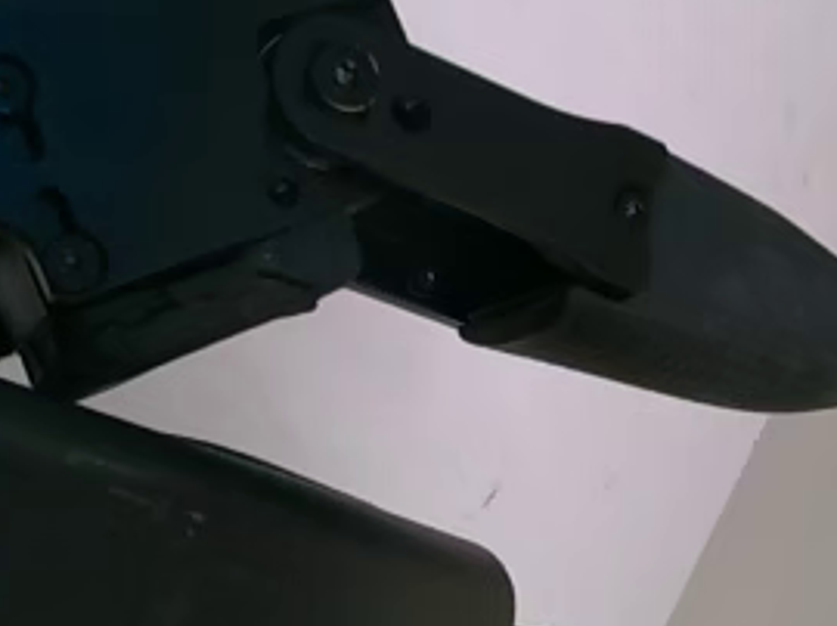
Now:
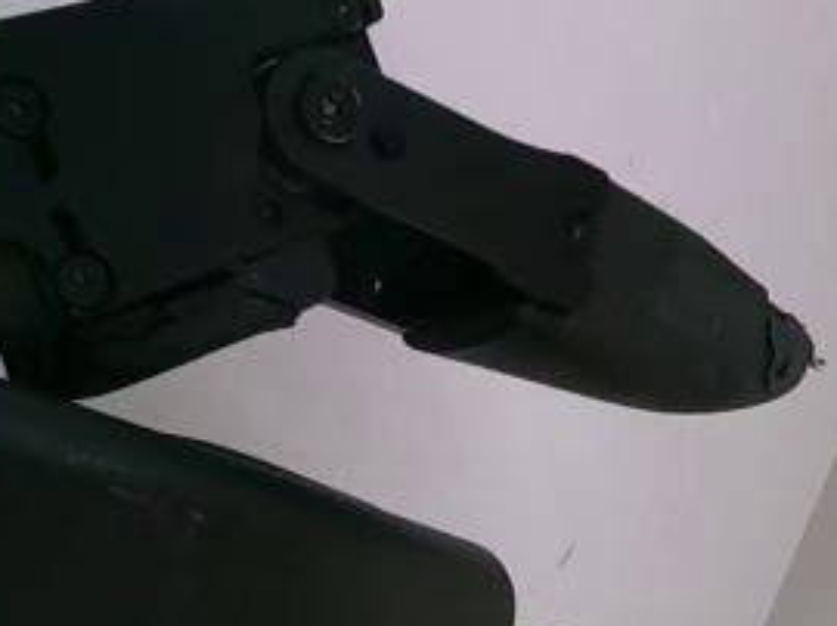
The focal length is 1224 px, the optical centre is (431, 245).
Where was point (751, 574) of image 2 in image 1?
[682, 526]
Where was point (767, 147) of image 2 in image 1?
[714, 106]
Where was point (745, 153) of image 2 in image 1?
[691, 112]
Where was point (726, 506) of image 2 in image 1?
[659, 459]
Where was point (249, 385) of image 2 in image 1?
hidden
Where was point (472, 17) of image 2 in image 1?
out of view
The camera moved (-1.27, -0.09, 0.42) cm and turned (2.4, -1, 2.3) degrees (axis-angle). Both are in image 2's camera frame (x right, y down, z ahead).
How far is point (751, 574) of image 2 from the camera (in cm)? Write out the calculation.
Match in image 1: (682, 526)
Lens distortion: small
With the camera's turn undone = (682, 526) rotated by (-2.4, 1, -2.3) degrees = (719, 571)
Disparity in x = 719 - 751 = -32 px
Pixels from centre = 719 - 431 = 288 px
Depth = (focal length · move right - pixels from centre · move ahead) / disparity = (1224 · (-1.27) - 288 · 0.42) / (-32) = (-1554.48 - 120.96) / (-32) = -1675.44 / (-32) = 52.4 cm
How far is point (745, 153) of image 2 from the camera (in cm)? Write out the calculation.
Match in image 1: (691, 112)
Lens distortion: small
With the camera's turn undone = (691, 112) rotated by (-2.4, 1, -2.3) degrees = (708, 153)
Disparity in x = 708 - 745 = -37 px
Pixels from centre = 708 - 431 = 277 px
Depth = (focal length · move right - pixels from centre · move ahead) / disparity = (1224 · (-1.27) - 277 · 0.42) / (-37) = (-1554.48 - 116.34) / (-37) = -1670.82 / (-37) = 45.2 cm
